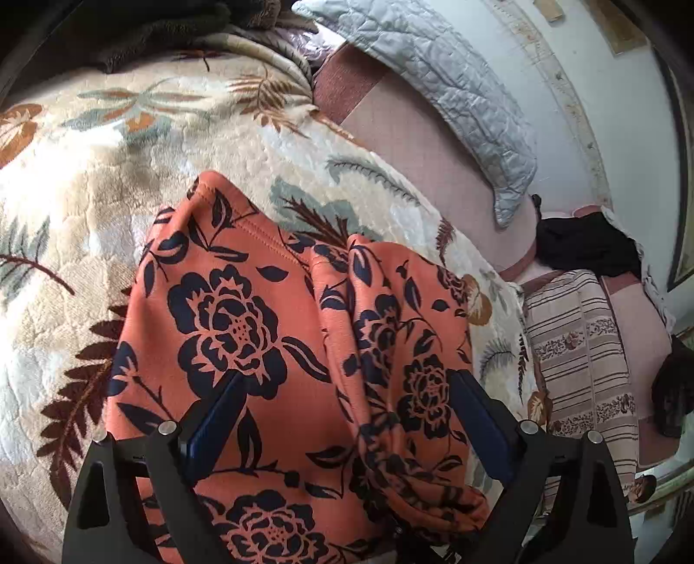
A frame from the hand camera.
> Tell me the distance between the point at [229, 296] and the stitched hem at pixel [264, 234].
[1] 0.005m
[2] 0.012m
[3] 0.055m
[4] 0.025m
3
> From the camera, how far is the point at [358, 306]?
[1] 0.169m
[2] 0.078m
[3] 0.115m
1
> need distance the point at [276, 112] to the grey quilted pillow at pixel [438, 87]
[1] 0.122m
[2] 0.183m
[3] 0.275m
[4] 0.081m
3
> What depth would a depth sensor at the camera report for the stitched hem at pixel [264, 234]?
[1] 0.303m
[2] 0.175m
2
